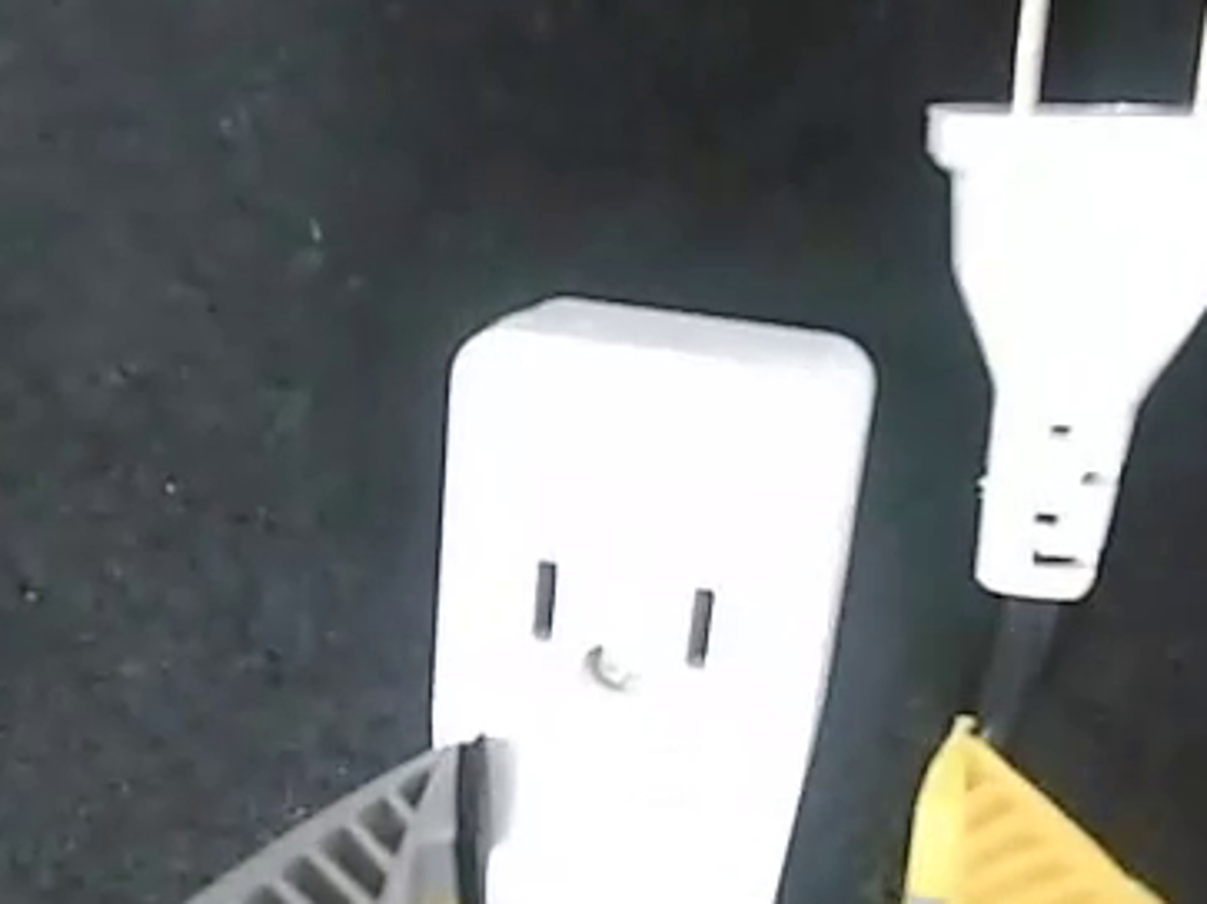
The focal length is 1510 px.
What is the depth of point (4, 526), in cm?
13.3
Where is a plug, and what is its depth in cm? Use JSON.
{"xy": [650, 493], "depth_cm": 10.8}
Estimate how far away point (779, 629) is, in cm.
10.9
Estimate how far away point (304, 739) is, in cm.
13.8
